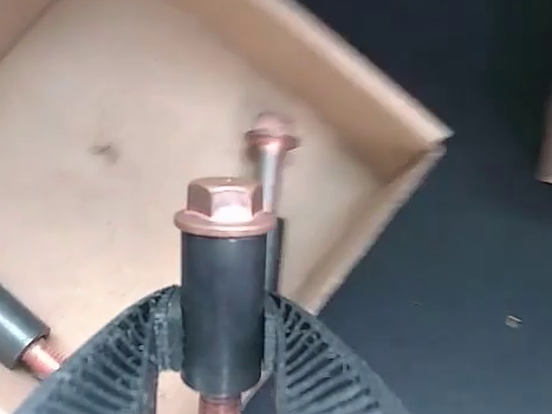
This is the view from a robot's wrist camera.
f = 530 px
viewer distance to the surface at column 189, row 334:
12 centimetres
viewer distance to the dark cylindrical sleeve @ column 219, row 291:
12 centimetres
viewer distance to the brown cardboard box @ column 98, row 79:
22 centimetres
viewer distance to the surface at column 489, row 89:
24 centimetres
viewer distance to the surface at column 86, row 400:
9 centimetres
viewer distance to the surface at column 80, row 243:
21 centimetres
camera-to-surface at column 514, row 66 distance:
24 centimetres
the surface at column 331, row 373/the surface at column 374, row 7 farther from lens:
the surface at column 374, row 7
